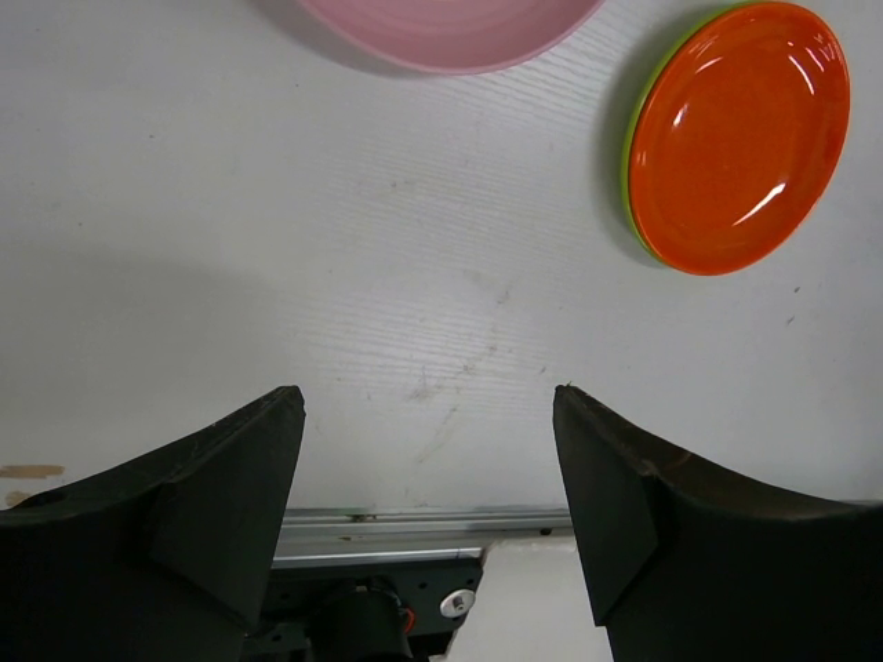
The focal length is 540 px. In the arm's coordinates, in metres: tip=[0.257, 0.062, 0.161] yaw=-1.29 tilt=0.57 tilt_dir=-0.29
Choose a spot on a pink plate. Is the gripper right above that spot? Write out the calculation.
Pink plate: pixel (428, 35)
Where the gripper would land: (339, 257)
Offset right in the picture ≈ 0.046 m
Offset up in the picture ≈ 0.102 m
Picture right, in the arm's axes = (cos(yaw), sin(yaw)) = (cos(-1.29), sin(-1.29)) = (0.277, -0.961)
Picture up, in the arm's axes = (-sin(yaw), cos(yaw)) = (0.961, 0.277)
Move = offset right × picture right + offset up × picture up = 0.046 × (0.277, -0.961) + 0.102 × (0.961, 0.277) = (0.111, -0.016) m
New position = tip + move = (0.257, 0.062) + (0.111, -0.016) = (0.368, 0.046) m
Distance to move = √(0.111² + (-0.016)²) = 0.112 m
Lined up (within 0.02 m)? 0.112 ≥ 0.02, so no
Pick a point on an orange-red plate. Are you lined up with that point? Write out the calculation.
Orange-red plate: pixel (740, 134)
Where the gripper would land: (339, 257)
Offset right in the picture ≈ 0.246 m
Offset up in the picture ≈ 0.054 m
Picture right, in the arm's axes = (cos(yaw), sin(yaw)) = (cos(-1.29), sin(-1.29)) = (0.277, -0.961)
Picture up, in the arm's axes = (-sin(yaw), cos(yaw)) = (0.961, 0.277)
Move = offset right × picture right + offset up × picture up = 0.246 × (0.277, -0.961) + 0.054 × (0.961, 0.277) = (0.120, -0.221) m
New position = tip + move = (0.257, 0.062) + (0.120, -0.221) = (0.377, -0.159) m
Distance to move = √(0.120² + (-0.221)²) = 0.251 m
Lined up (within 0.02 m)? 0.251 ≥ 0.02, so no
